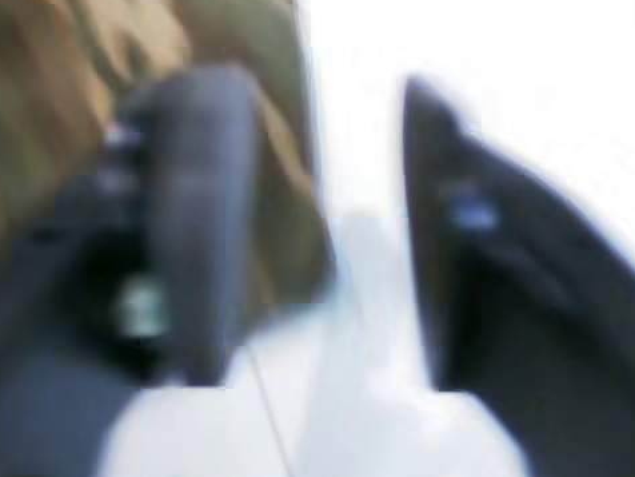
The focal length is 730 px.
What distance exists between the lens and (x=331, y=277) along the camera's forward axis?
8.58 inches

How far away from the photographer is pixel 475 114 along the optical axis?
0.691 feet

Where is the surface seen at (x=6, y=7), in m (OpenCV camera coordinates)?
(-0.082, -0.061, 0.188)

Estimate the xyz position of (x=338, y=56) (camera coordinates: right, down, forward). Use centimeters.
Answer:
(0.6, -5.4, 21.3)

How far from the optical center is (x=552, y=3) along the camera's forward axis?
0.20m

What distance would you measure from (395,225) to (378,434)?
6.4cm

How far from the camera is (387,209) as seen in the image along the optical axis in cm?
21.7

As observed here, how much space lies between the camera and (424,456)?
22.5cm

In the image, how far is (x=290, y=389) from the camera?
227 mm

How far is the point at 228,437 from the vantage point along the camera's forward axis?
0.23 m

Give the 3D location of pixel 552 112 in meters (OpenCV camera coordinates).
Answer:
(0.068, -0.036, 0.209)

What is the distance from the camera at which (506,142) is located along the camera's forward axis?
211 millimetres

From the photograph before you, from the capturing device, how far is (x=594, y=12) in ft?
0.67
